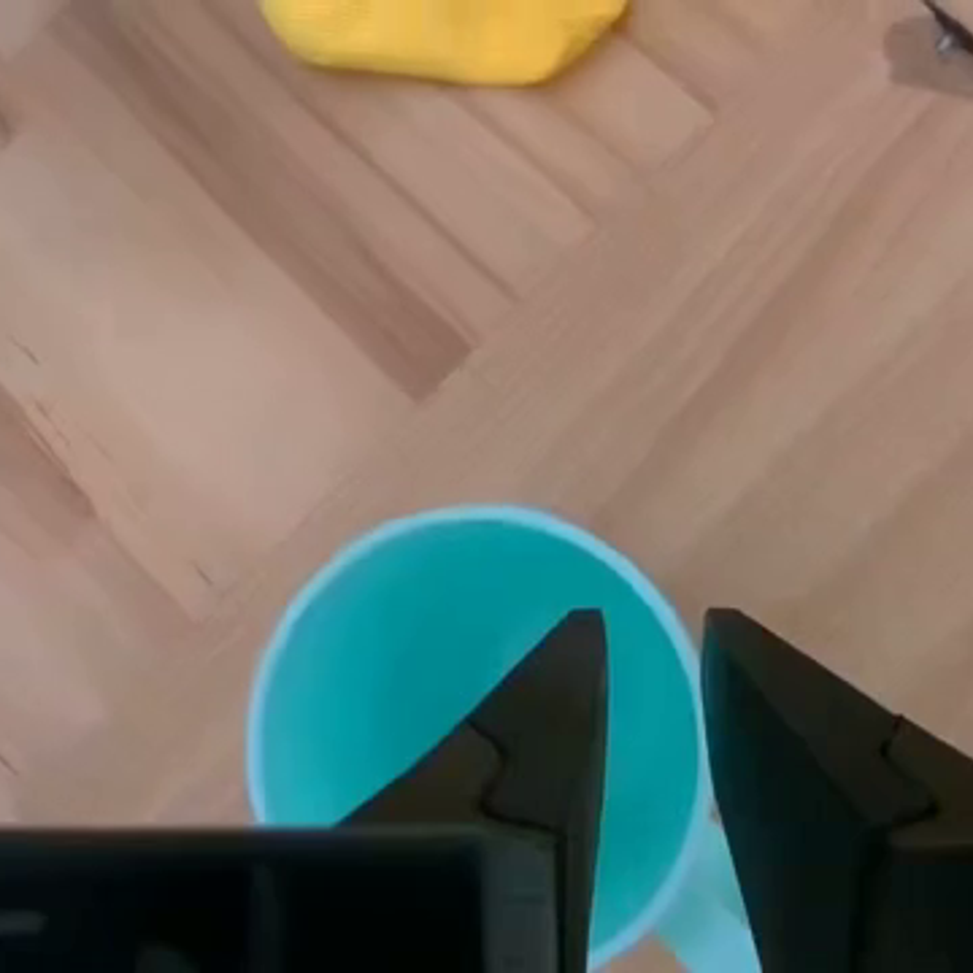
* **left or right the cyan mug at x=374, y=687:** left
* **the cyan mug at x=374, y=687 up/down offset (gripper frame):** down by 0.056 m
